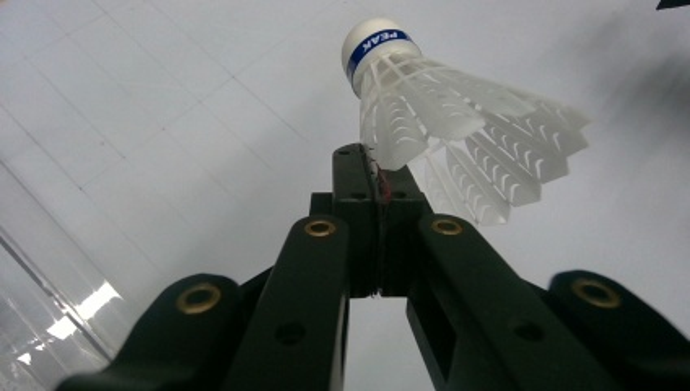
Q1. What's the distance from my viewpoint to the shuttlecock at (443, 114), in centimetres? Leave out the unit.
A1. 8.6

Q2. Depth of the spot at pixel (38, 233) from the viewer, in centimetres? Leave out the unit.
A2. 20.0

Q3. How much farther from the viewer is the spot at pixel (663, 277) than the spot at pixel (650, 325), in centimetres? Leave out the unit.
A3. 18.6

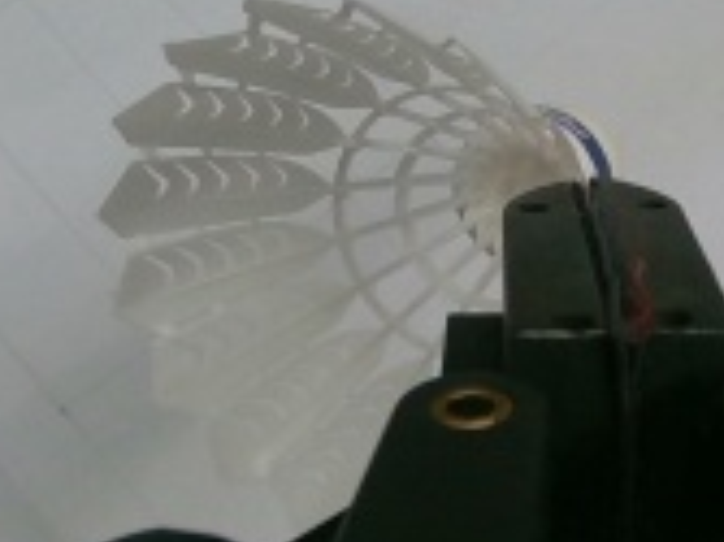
Q4. What's the distance from my viewpoint to the spot at pixel (192, 448), in centimetres? Leave out the unit.
A4. 24.0

Q5. Depth of the spot at pixel (23, 244) from the viewer, in centimetres? Leave out the unit.
A5. 25.8

Q6. How much farther from the viewer is the spot at pixel (609, 197) than the spot at pixel (700, 453), in centimetres? Leave out the unit.
A6. 4.3

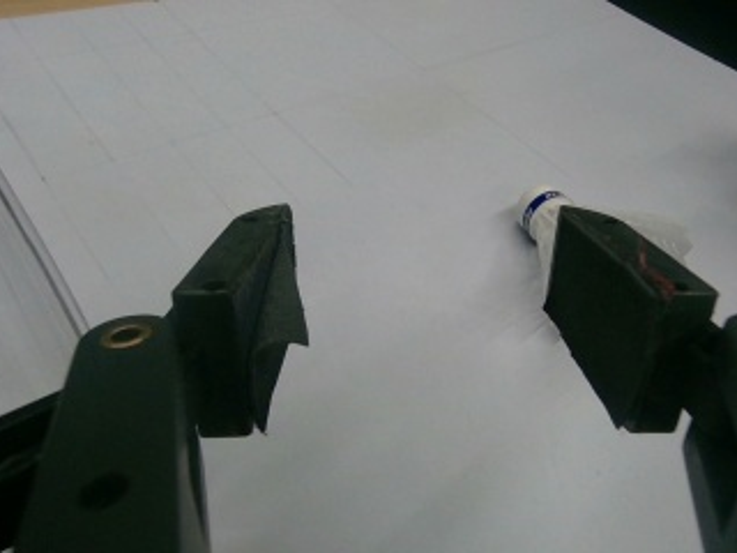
Q7. What's the distance from my viewpoint to the shuttlecock at (542, 213), in centimetres? Leave out the unit.
A7. 23.1

Q8. Depth of the spot at pixel (367, 63) from the viewer, in centimetres? Leave out the unit.
A8. 34.4

Q9. How much farther from the viewer is the spot at pixel (245, 505) than the spot at pixel (245, 282), in centimetres? Leave out the unit.
A9. 7.4

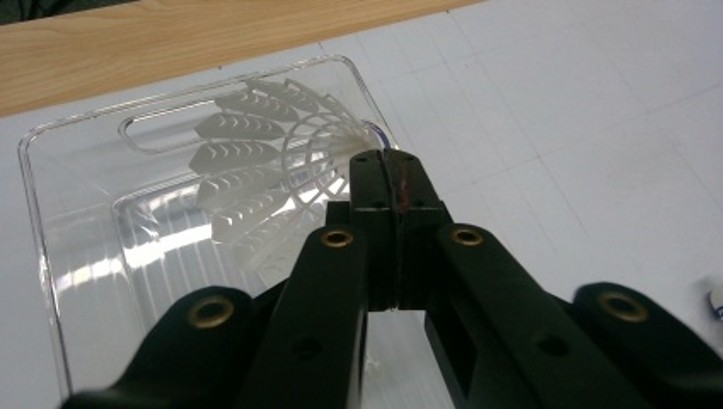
Q10. What's the distance from my viewpoint to the spot at pixel (462, 142), in centimetres? Leave out the unit.
A10. 27.9

Q11. Depth of the spot at pixel (532, 251) from the viewer, in centimetres? Leave out the unit.
A11. 25.6

Q12. How much farther from the viewer is the spot at pixel (256, 53) than the spot at pixel (486, 210), in centimetres? Leave out the unit.
A12. 4.1

